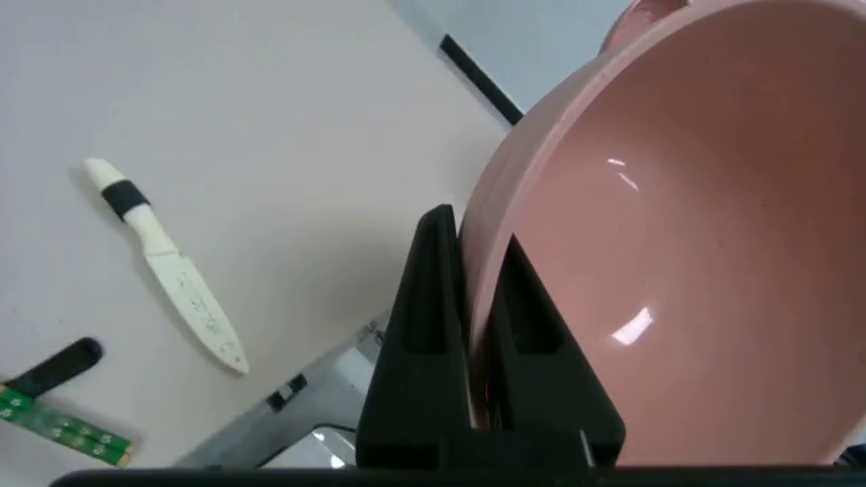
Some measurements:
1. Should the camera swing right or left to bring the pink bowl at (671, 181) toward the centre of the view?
right
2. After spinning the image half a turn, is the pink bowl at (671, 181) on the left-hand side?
yes
